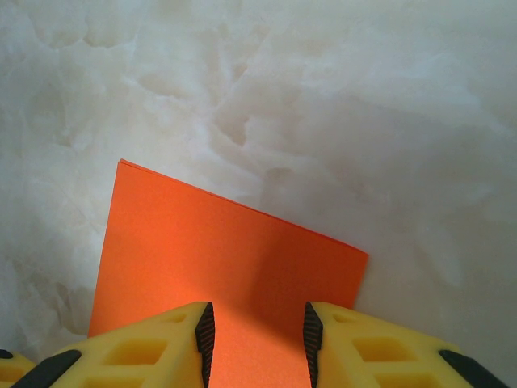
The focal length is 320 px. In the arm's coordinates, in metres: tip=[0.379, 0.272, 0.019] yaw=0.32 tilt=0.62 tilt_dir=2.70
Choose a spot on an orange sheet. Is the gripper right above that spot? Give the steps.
Orange sheet: at (182, 244)
Spot straight below the gripper: (270, 309)
Offset right in the picture ≈ -0.034 m
Offset up in the picture ≈ 0.018 m
Picture right, in the arm's axes = (cos(yaw), sin(yaw)) = (cos(0.32), sin(0.32)) = (0.949, 0.315)
Picture up, in the arm's axes = (-sin(yaw), cos(yaw)) = (-0.315, 0.949)
Move = offset right × picture right + offset up × picture up = -0.034 × (0.949, 0.315) + 0.018 × (-0.315, 0.949) = (-0.038, 0.006) m
Goal = tip + move = (0.379, 0.272) + (-0.038, 0.006) = (0.341, 0.278) m
Distance to move = √((-0.038)² + 0.006²) = 0.038 m
Lined up (within 0.02 m)? 0.038 ≥ 0.02, so no
